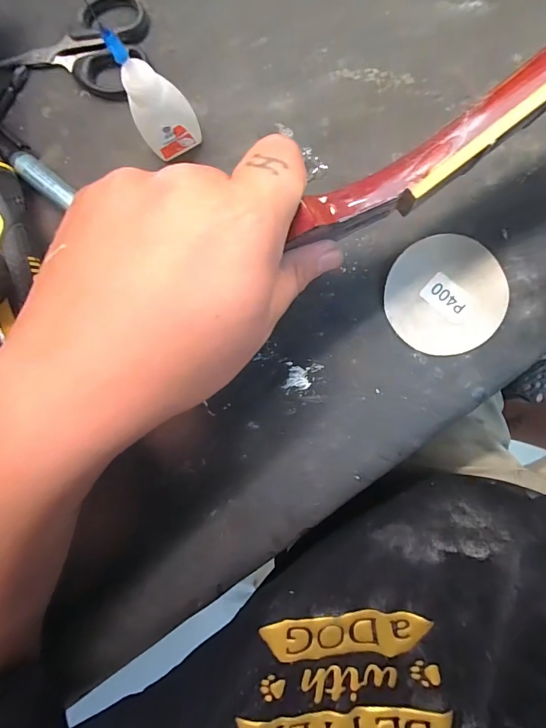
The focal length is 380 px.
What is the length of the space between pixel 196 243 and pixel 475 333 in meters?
0.186

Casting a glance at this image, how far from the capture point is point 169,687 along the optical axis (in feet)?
0.735

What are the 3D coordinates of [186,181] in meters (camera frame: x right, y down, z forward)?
(-0.032, -0.067, 0.140)

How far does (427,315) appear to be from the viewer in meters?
0.242

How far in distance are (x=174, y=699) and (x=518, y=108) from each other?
33.2cm

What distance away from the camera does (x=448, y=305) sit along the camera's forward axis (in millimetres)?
240

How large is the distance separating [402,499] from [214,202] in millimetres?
286

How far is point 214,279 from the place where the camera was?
134 millimetres

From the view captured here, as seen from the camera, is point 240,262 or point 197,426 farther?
point 197,426

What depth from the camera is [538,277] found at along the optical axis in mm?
234

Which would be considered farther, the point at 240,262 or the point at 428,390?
the point at 428,390

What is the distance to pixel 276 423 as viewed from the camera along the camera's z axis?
0.252m

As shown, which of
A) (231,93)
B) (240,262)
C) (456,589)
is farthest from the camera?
(231,93)

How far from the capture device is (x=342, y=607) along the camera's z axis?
233 millimetres

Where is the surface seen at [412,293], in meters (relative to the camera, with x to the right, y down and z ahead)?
(0.088, -0.044, 0.241)

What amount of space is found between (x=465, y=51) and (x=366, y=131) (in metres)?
0.073

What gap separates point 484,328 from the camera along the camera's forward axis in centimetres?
23.6

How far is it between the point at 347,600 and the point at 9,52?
1.387ft

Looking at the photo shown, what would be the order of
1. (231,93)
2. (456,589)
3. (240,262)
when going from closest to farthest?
(240,262) → (456,589) → (231,93)

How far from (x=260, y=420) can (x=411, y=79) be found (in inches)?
9.32

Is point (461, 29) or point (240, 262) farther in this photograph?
point (461, 29)

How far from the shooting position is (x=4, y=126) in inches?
10.13

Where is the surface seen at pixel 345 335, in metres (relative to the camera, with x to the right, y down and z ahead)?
(0.047, -0.018, 0.248)
